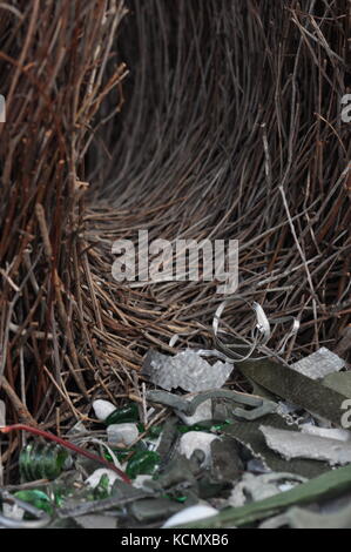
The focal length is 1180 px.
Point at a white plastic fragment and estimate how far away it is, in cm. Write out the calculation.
Location: (262, 486)
Edge pixels: (229, 497), (303, 477)
Apparent size = √((303 - 229)² + (497 - 477)²) = 77 px
Real size ≈ 4.6 cm
Depth = focal length × real size / apparent size = 1180 × 4.6 / 77 = 70.5 cm
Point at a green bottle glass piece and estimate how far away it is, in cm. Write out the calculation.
Location: (41, 462)
Edge pixels: (20, 466), (67, 455)
Apparent size = √((67 - 20)² + (466 - 455)²) = 48 px
Real size ≈ 3.0 cm
Depth = focal length × real size / apparent size = 1180 × 3.0 / 48 = 73.8 cm
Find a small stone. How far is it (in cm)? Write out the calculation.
Location: (196, 444)
Edge pixels: (180, 443), (217, 438)
Apparent size = √((217 - 180)² + (443 - 438)²) = 37 px
Real size ≈ 2.4 cm
Depth = focal length × real size / apparent size = 1180 × 2.4 / 37 = 76.5 cm
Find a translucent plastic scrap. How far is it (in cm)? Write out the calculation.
Location: (184, 371)
Edge pixels: (143, 367), (229, 375)
Apparent size = √((229 - 143)² + (375 - 367)²) = 86 px
Real size ≈ 6.1 cm
Depth = focal length × real size / apparent size = 1180 × 6.1 / 86 = 83.7 cm
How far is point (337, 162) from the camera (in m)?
0.90
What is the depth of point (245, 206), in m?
0.99
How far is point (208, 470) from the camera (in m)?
0.73
